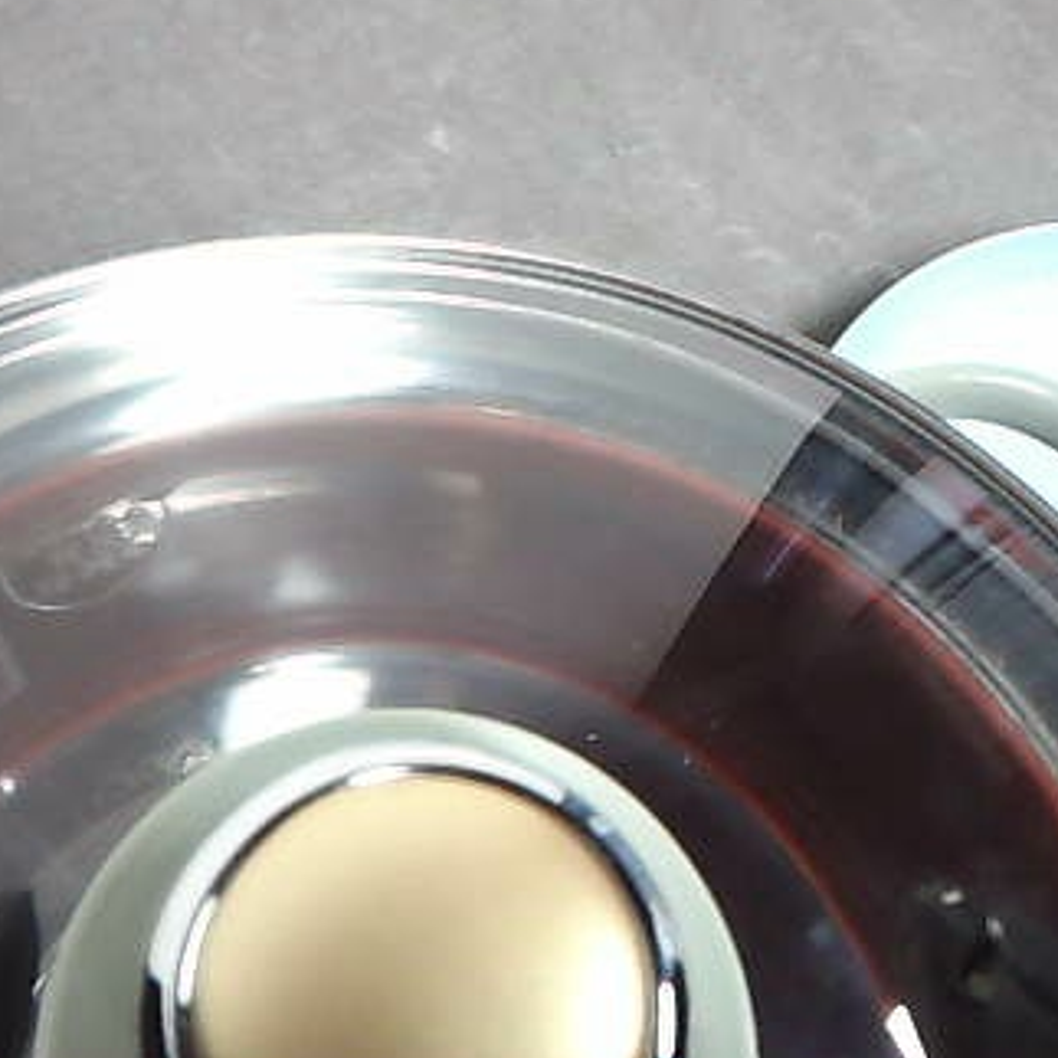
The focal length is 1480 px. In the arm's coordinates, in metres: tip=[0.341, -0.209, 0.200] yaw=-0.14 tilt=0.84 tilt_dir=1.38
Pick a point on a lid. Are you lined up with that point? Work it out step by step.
Lid: pixel (44, 604)
Where the gripper would land if it went straight down: (472, 931)
Gap right in the image ≈ -0.060 m
Gap up in the image ≈ 0.070 m
Image right, in the arm's axes = (cos(yaw), sin(yaw)) = (cos(-0.14), sin(-0.14)) = (0.990, -0.140)
Image up, in the arm's axes = (-sin(yaw), cos(yaw)) = (0.140, 0.990)
Move = gap right × image right + gap up × image up = -0.060 × (0.990, -0.140) + 0.070 × (0.140, 0.990) = (-0.050, 0.078) m
Goal = tip + move = (0.341, -0.209) + (-0.050, 0.078) = (0.291, -0.131) m
Distance to move = √((-0.050)² + 0.078²) = 0.093 m
Lined up (within 0.02 m)? 0.093 ≥ 0.02, so no
